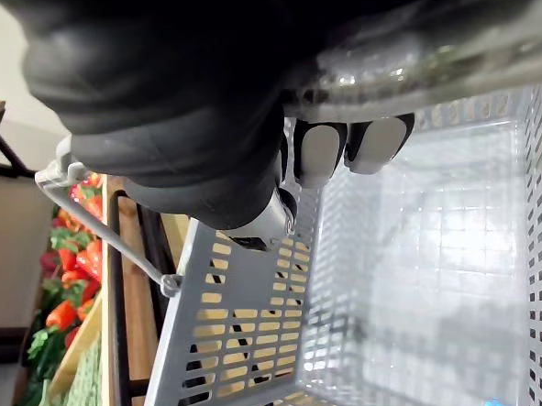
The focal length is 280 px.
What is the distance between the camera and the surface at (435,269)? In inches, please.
approximately 10.8 in
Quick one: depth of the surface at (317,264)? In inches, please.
approximately 13.5 in
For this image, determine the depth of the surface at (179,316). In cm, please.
approximately 20.7 cm
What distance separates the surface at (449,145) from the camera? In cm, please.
approximately 29.5 cm
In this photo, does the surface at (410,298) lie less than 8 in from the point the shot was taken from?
no
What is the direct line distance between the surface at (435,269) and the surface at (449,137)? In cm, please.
approximately 13.7 cm
